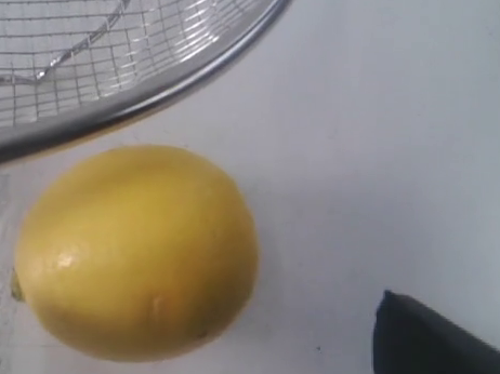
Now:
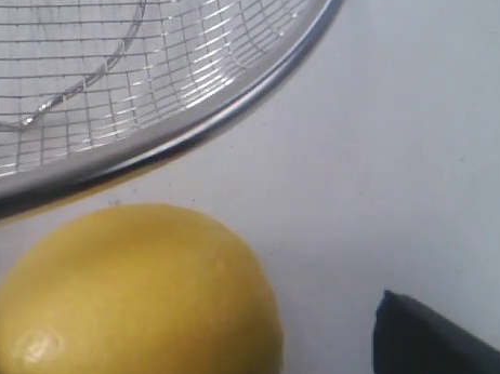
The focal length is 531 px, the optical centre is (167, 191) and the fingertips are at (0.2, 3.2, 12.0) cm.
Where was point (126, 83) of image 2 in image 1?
[126, 40]
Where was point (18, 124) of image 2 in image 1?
[33, 78]
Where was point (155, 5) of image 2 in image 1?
out of view
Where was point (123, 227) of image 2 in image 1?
[129, 164]
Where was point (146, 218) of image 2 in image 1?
[148, 155]
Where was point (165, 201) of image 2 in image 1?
[164, 142]
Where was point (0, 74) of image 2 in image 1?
[14, 32]
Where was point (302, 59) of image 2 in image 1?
[276, 19]
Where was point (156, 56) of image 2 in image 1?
[152, 15]
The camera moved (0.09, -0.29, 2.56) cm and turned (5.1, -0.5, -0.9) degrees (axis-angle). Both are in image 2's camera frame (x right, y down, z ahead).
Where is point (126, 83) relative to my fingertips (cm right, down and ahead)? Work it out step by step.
Match in image 1: (126, 40)
Lens distortion: small
With the camera's turn undone = (126, 40) rotated by (-5.1, 0.5, 0.9) degrees = (133, 89)
Disparity in x = 133 - 126 = 7 px, too small to triangulate
Depth ≈ 16.7 cm
Right of the camera = (x - centre x) × depth / focal length = (126 - 167) × 16.7 / 531 = -1.3 cm
Down from the camera = (y - centre y) × depth / focal length = (83 - 191) × 16.7 / 531 = -3.4 cm
From the fingertips = (right, down, depth) - fingertips = (-1.3, -3.4, 16.7) - (0.2, 3.2, 12.0) = (-1.5, -6.6, 4.7) cm
Would the fingertips close on that exact spot? no
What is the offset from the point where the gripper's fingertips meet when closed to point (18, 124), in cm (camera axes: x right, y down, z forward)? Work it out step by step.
Match in image 1: (33, 78)
Lens distortion: small
With the camera's turn undone = (33, 78) rotated by (-5.1, 0.5, 0.9) degrees = (41, 125)
Disparity in x = 41 - 18 = 23 px
Pixels from centre = 41 - 167 = -126 px
Depth = (focal length × move right - pixels from centre × move ahead) / disparity = (531 × 0.09 - (-126) × 2.56) / 23 = (47.79 - (-322.56)) / 23 = 370.35 / 23 = 16.1 cm
Right of the camera = (x - centre x) × depth / focal length = (18 - 167) × 16.1 / 531 = -4.5 cm
Down from the camera = (y - centre y) × depth / focal length = (124 - 191) × 16.1 / 531 = -2.0 cm
From the fingertips = (right, down, depth) - fingertips = (-4.5, -2.0, 16.1) - (0.2, 3.2, 12.0) = (-4.7, -5.2, 4.1) cm
Would the fingertips close on that exact spot? no
